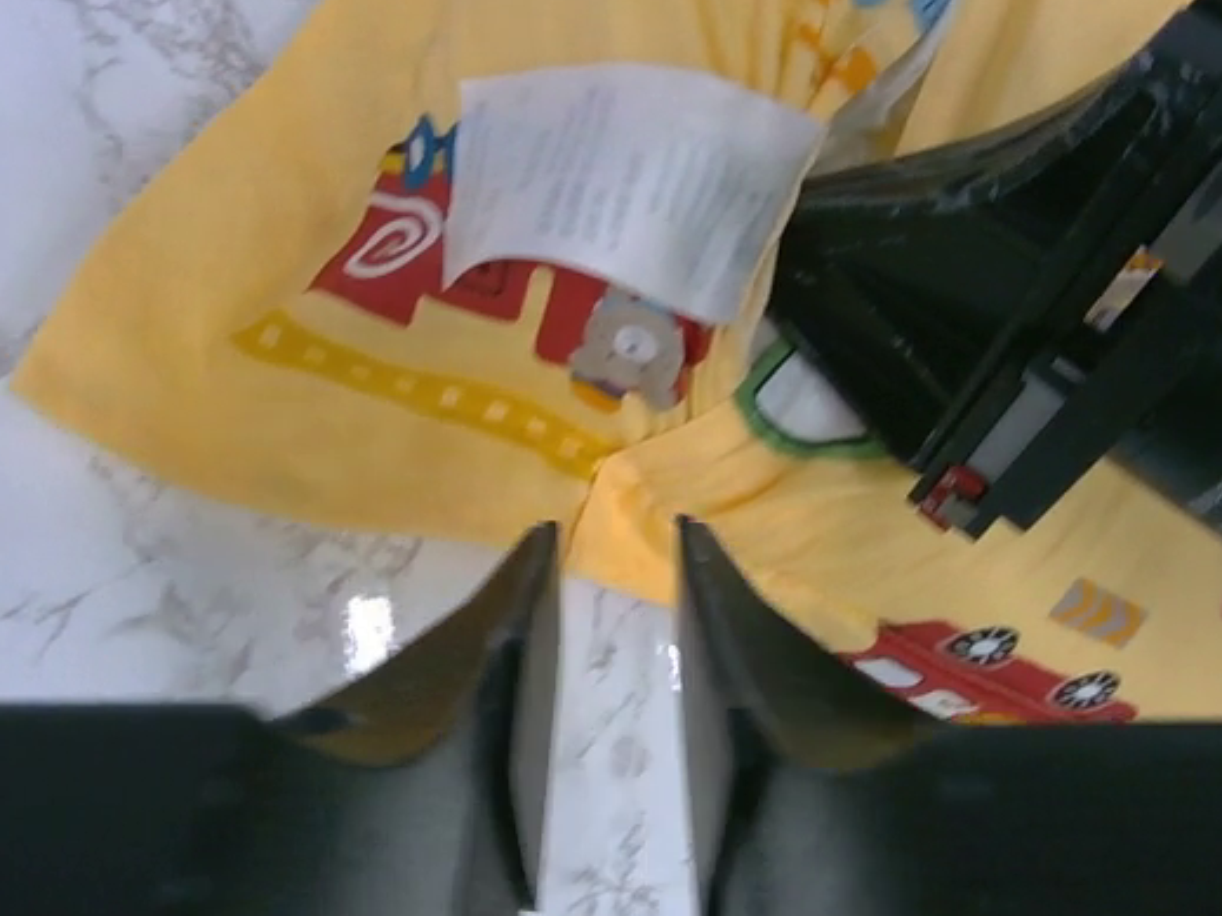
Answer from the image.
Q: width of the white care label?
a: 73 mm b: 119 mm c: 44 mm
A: c
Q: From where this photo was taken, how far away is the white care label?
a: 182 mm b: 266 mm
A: a
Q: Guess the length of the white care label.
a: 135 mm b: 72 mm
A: b
